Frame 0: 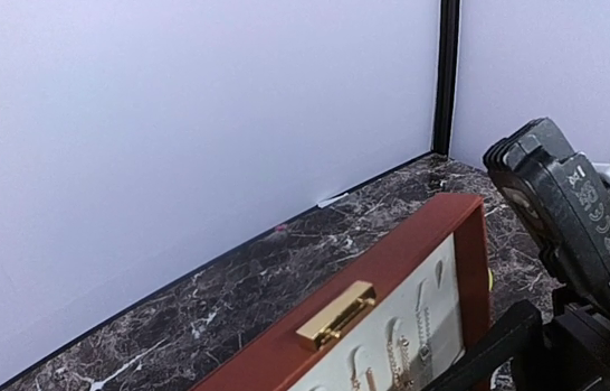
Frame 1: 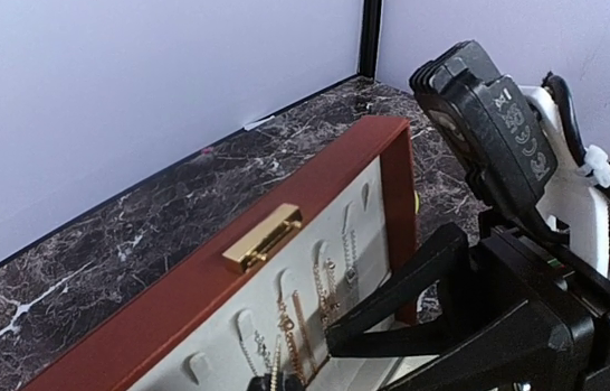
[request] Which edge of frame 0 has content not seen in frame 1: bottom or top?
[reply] Top.
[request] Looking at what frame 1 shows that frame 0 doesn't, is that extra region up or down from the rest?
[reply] Down.
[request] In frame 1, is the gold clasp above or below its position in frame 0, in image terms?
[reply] Above.
